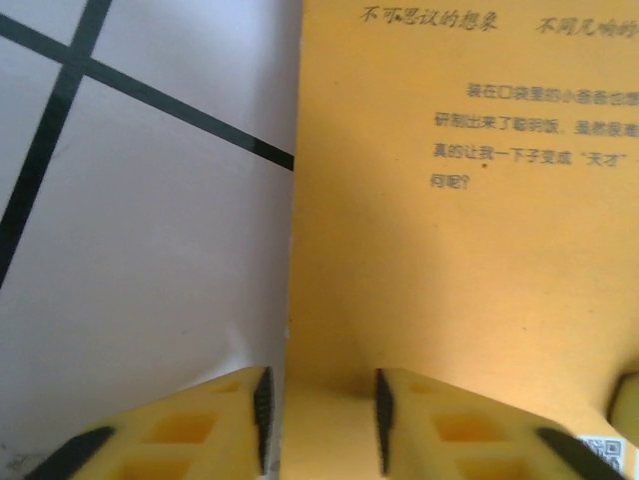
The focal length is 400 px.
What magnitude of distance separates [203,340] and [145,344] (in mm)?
13

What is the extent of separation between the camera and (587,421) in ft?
0.322

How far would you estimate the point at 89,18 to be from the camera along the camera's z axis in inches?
3.18

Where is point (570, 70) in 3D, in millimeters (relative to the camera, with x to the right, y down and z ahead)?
(69, -47, 107)

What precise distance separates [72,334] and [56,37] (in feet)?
0.200

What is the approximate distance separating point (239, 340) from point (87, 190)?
50 mm

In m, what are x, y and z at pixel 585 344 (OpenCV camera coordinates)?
(0.067, 0.026, 0.098)

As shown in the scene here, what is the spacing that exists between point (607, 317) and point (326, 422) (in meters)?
0.075

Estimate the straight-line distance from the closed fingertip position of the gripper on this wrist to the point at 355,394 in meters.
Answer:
0.012

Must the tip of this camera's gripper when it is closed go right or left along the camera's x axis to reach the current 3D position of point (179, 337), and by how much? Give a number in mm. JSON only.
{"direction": "left", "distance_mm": 35}

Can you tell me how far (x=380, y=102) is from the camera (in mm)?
99

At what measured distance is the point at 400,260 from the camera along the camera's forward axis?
99mm

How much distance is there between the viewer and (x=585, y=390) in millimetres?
99

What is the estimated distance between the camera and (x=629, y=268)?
97 mm

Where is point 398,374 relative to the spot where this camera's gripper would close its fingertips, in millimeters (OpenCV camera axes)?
(16, -6, -9)

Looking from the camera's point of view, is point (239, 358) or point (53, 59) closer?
point (53, 59)

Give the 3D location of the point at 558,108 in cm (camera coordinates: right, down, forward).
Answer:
(6.6, -3.6, 10.6)

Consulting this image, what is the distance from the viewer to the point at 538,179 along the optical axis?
0.098m

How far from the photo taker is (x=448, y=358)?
3.90 inches

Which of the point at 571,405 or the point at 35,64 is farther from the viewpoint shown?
the point at 571,405

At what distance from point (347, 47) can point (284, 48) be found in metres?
0.017

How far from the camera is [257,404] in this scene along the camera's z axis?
0.248 feet
